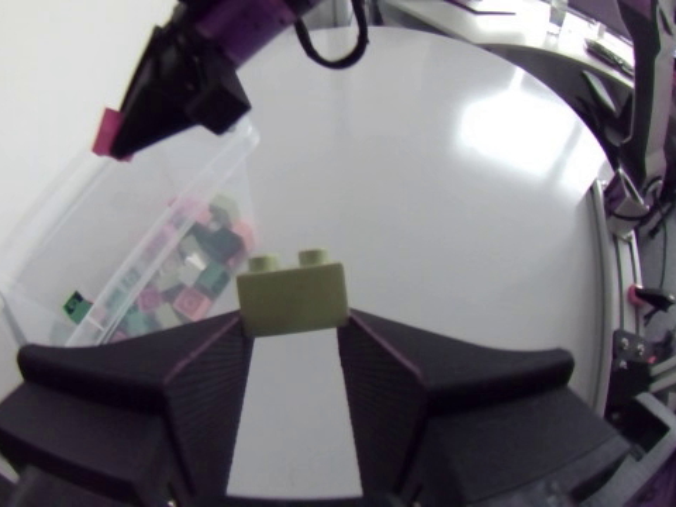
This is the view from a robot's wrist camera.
[INFO] longest extent of the lime brick at (296,295): 33 mm
[INFO] the lime brick at (296,295) width: 21 mm
[INFO] farther target (the lime brick at (296,295), the container at (42,275)): the container
[INFO] distance the container at (42,275) to the lime brick at (296,295): 322 mm
